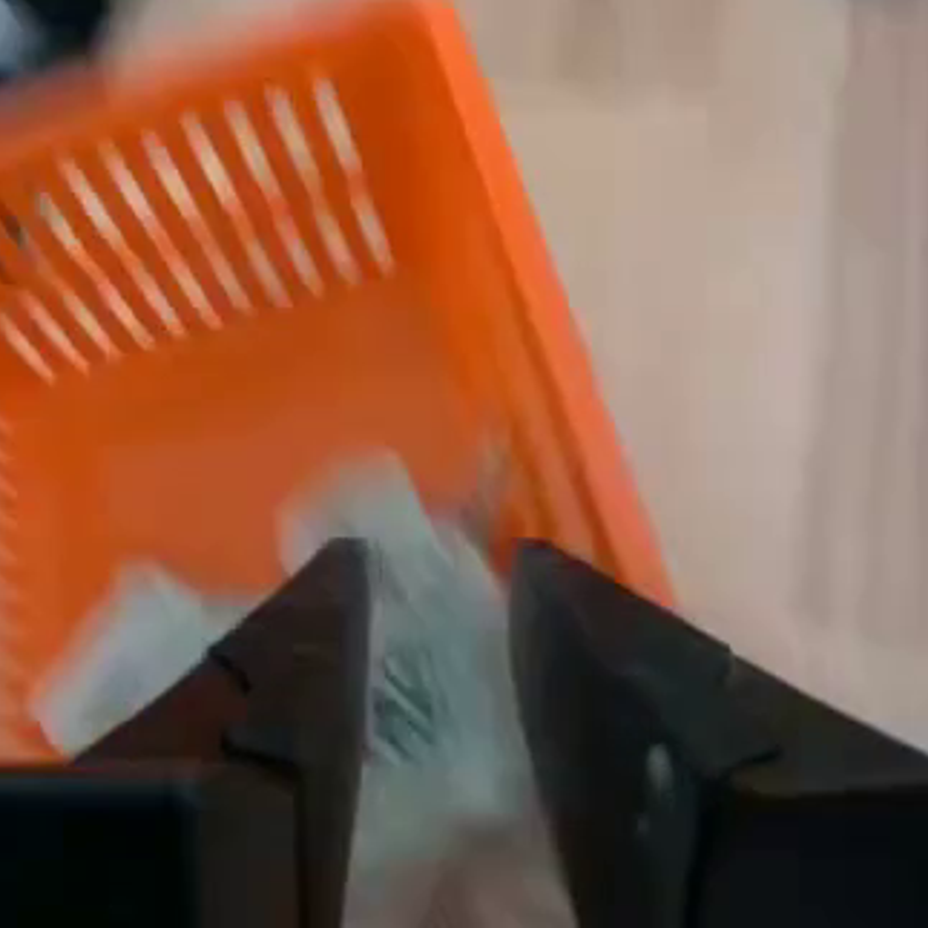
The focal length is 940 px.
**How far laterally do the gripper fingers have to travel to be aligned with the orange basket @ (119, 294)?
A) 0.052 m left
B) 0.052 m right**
A)

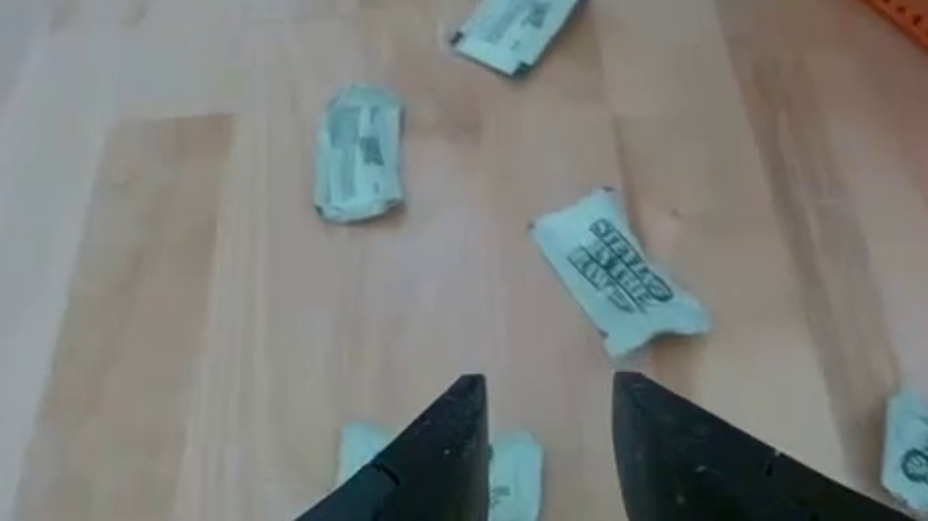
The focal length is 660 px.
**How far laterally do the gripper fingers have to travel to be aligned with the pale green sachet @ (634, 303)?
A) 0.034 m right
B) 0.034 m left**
A)

